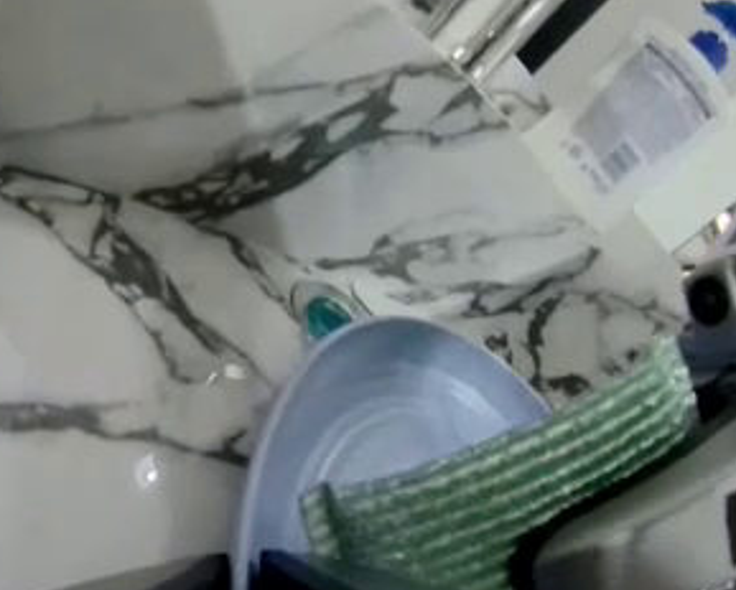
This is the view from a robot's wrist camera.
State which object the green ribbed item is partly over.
The green ribbed item is partly over the pale blue-grey bowl.
Check: the scrubber @ [510, 481] nearer than 3.9 cm to camera?
nope
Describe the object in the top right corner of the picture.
It is a white item with a printed label that has a barcode on it.
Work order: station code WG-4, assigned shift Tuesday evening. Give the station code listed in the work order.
WG-4
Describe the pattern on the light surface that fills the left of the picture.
It is white with dark grey, marble-like veins.
